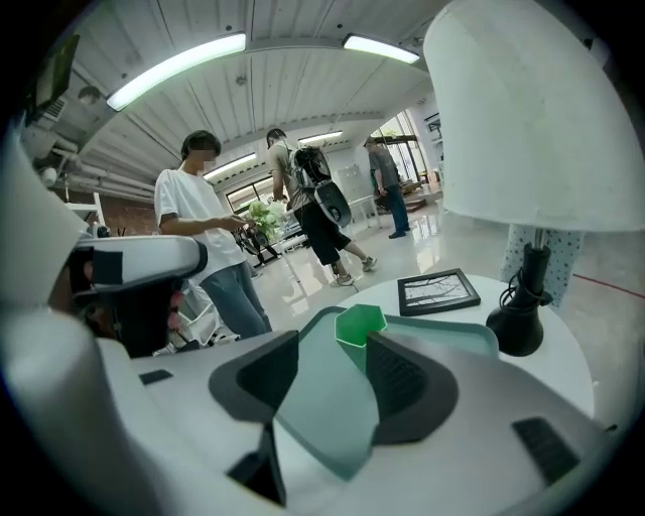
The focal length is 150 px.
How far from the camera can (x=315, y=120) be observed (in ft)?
8.570

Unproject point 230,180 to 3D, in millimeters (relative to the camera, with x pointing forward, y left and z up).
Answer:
(3732, 2752, 2197)

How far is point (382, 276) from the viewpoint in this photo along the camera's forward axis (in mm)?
1561

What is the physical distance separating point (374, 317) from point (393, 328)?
89mm

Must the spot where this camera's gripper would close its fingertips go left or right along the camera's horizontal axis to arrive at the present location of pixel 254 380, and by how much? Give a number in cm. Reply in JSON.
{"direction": "left", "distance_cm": 2.7}

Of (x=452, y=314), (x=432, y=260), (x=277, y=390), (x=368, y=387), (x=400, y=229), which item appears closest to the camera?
(x=277, y=390)

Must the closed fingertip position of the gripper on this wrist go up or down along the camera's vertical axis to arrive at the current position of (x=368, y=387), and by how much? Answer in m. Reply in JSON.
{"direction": "down", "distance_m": 0.125}

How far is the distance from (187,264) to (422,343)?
153mm

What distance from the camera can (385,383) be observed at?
0.246ft

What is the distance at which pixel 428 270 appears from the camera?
51.28 inches

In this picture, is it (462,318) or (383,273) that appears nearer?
(462,318)

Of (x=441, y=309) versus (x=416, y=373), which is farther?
(x=441, y=309)

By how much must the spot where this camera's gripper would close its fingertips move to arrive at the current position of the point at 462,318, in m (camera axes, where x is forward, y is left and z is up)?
(0.083, -0.231, -0.049)

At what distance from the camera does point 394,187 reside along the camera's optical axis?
1984mm

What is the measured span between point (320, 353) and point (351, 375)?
0.075 m

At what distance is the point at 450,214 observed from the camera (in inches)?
85.91

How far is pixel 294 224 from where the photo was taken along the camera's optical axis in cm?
223.9

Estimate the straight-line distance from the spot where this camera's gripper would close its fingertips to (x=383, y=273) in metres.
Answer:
1.633

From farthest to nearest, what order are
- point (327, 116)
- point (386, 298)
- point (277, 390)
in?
point (327, 116) → point (386, 298) → point (277, 390)

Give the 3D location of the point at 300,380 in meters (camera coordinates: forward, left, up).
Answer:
(0.209, 0.040, -0.204)

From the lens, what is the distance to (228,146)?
2.227m

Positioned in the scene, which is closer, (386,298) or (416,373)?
(416,373)

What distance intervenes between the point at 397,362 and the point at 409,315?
8.91 inches

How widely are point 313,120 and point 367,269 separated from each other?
128.02 inches

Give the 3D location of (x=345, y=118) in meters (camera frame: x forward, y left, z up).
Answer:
(2.769, -0.454, 3.171)

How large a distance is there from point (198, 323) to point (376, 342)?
162.0cm

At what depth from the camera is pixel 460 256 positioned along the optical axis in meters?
1.240
